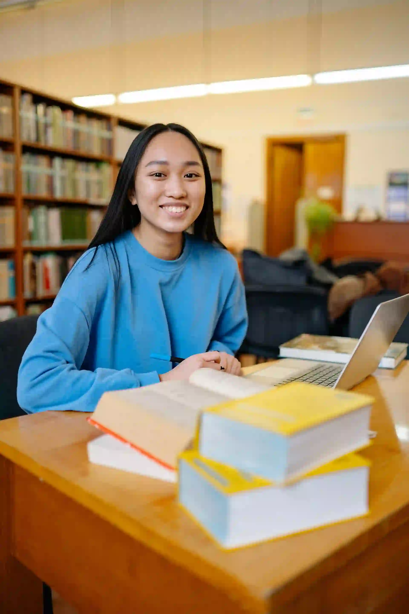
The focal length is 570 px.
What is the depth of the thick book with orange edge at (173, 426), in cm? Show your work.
Edge pixels: (89, 420), (268, 385)
Actual span ≈ 22.7 cm
Apparent span = √((268 − 89)² + (420 − 385)²) = 182 px
Distance = focal length × actual span / apparent span = 570 × 22.7 / 182 = 71.1 cm
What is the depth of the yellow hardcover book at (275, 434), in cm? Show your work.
Edge pixels: (199, 452), (372, 403)
Actual span ≈ 18.6 cm
Apparent span = √((372 − 199)² + (452 − 403)²) = 180 px
Distance = focal length × actual span / apparent span = 570 × 18.6 / 180 = 58.9 cm
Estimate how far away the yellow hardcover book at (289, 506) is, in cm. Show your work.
Edge pixels: (178, 499), (368, 503)
Actual span ≈ 19.4 cm
Apparent span = √((368 − 178)² + (503 − 499)²) = 190 px
Distance = focal length × actual span / apparent span = 570 × 19.4 / 190 = 58.2 cm
